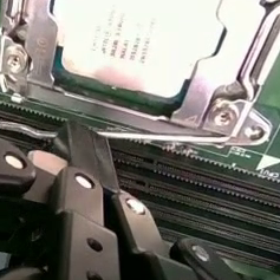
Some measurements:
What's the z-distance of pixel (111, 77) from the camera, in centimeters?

The camera is 15.2 centimeters from pixel (111, 77).

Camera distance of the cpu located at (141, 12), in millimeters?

It's about 141 millimeters away.

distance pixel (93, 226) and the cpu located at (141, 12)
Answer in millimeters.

Around 70 millimeters.

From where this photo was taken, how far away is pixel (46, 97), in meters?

I'd say 0.164 meters.

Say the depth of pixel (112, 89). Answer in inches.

Estimated at 6.2 inches.

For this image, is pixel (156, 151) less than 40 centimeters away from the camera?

yes

